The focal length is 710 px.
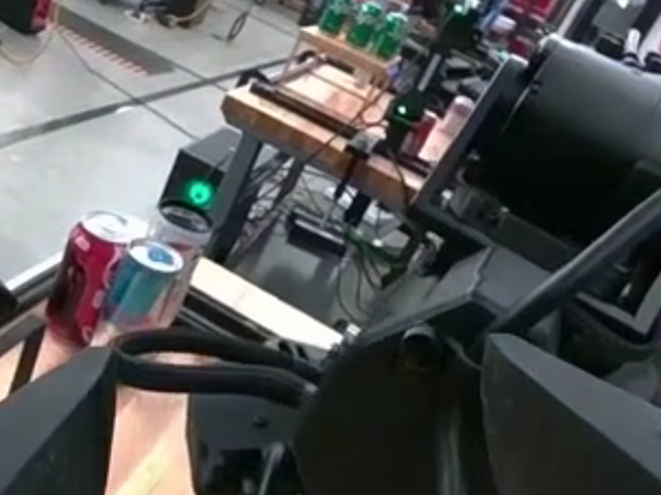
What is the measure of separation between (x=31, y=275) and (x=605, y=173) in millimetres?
615

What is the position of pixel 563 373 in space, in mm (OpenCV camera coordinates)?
(29, 16, 94)

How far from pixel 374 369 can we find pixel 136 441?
1.539 feet

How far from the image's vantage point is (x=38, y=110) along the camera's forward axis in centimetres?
348.5

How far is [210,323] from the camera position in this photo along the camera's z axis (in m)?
0.79

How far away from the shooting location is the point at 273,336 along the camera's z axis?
2.667ft

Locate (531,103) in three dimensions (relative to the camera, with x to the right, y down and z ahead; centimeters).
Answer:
(6.2, -4.6, 23.7)

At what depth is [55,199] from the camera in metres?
2.80

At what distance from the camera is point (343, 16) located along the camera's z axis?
2142 mm

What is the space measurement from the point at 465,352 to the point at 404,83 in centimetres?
179.0

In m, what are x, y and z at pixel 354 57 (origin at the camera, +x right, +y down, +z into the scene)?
(0.063, -0.568, 2.161)

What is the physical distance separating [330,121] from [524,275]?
173.9cm

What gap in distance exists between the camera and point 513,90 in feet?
0.81

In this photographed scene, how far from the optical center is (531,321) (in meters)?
0.18

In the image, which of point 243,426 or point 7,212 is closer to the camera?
point 243,426

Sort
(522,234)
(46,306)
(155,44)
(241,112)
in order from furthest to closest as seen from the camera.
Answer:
(155,44)
(241,112)
(46,306)
(522,234)

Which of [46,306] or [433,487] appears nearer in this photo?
[433,487]

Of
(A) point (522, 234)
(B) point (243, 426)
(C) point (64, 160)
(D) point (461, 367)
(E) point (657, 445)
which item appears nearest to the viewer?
(E) point (657, 445)

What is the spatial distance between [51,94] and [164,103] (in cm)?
84.8

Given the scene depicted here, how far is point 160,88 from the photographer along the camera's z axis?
465.9cm

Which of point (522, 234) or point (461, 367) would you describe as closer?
point (461, 367)

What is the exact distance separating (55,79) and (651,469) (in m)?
4.33

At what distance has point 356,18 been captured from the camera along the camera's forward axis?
213.6 cm
